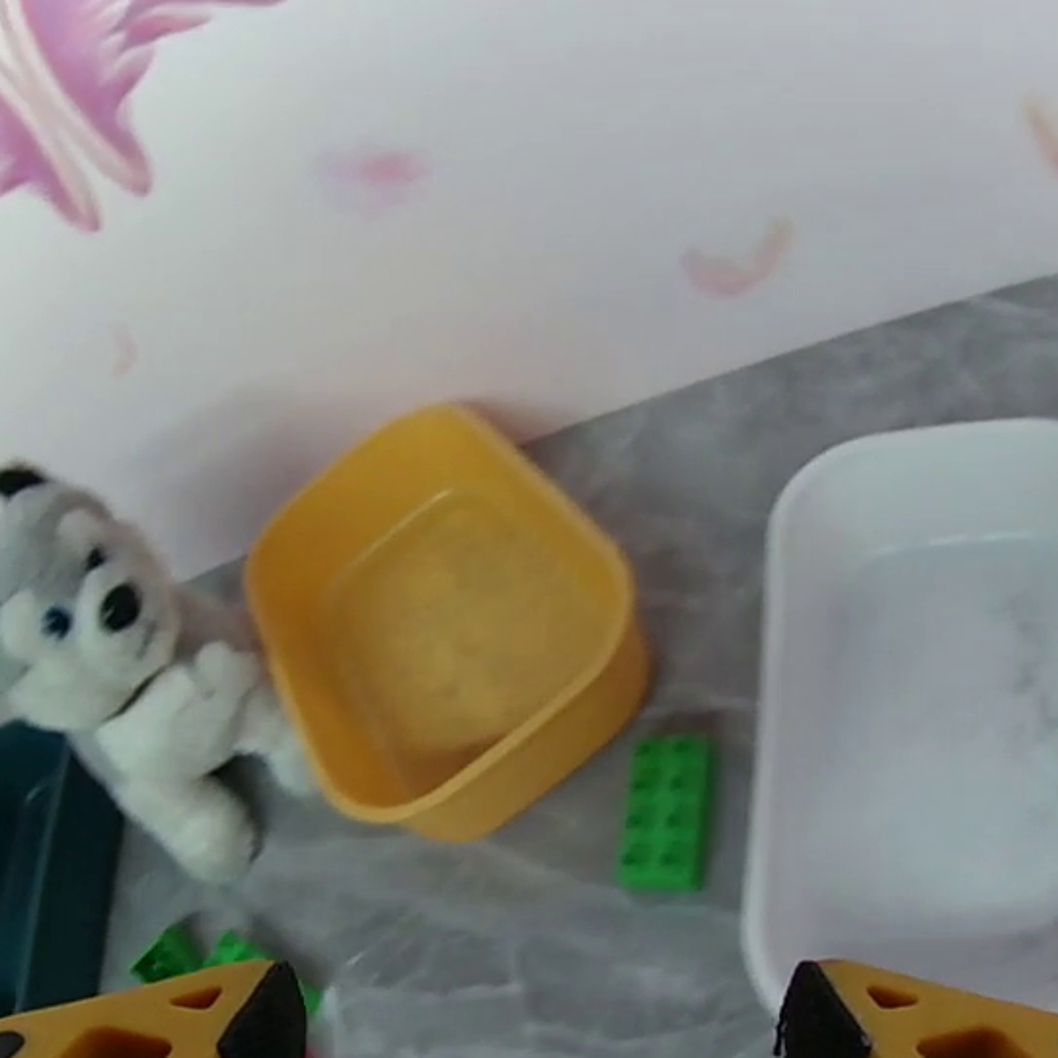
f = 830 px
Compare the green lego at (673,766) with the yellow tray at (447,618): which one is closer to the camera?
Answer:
green lego
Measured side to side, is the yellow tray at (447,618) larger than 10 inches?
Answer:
no
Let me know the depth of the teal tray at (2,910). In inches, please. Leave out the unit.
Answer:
18.9
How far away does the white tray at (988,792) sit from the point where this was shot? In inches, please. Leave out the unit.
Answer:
11.0
